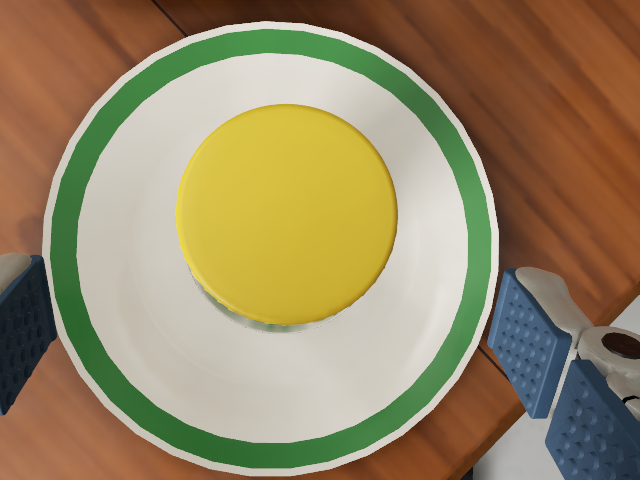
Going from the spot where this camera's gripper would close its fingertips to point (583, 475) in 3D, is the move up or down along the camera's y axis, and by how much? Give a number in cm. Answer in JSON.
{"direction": "down", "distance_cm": 2.7}

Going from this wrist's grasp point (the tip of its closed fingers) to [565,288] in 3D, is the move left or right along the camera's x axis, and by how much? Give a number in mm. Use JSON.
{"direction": "right", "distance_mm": 65}

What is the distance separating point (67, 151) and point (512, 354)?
0.624ft

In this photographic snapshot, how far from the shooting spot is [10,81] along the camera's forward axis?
251mm

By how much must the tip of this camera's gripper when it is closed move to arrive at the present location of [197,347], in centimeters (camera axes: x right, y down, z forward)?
(-4.3, 3.2, 10.7)

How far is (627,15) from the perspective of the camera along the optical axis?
0.903 feet

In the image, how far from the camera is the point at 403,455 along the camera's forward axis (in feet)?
0.84

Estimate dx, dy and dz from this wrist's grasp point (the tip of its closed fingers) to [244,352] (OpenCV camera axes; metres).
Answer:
(-0.023, 0.034, 0.109)

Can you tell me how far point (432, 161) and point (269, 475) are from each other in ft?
0.49

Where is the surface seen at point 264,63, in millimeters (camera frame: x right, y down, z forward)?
(-24, -76, 248)

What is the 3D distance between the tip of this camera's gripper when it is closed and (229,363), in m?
0.12

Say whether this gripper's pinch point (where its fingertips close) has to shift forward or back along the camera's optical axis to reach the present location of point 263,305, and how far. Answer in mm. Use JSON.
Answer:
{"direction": "back", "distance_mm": 58}

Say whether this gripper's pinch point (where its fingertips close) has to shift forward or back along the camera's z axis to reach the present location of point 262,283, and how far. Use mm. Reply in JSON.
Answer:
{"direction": "back", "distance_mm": 58}

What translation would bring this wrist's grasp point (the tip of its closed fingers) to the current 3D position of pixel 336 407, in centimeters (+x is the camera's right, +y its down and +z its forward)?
(1.7, 5.7, 10.5)

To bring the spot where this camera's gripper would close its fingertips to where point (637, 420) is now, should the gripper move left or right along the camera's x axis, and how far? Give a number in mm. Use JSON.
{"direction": "right", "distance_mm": 63}

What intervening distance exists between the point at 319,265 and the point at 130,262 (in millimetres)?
181

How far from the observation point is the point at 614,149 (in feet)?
0.89

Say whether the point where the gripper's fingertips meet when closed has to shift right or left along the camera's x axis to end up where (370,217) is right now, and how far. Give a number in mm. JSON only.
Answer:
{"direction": "right", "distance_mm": 17}

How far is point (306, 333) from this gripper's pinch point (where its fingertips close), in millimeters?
115

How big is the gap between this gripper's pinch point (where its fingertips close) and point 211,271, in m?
0.06
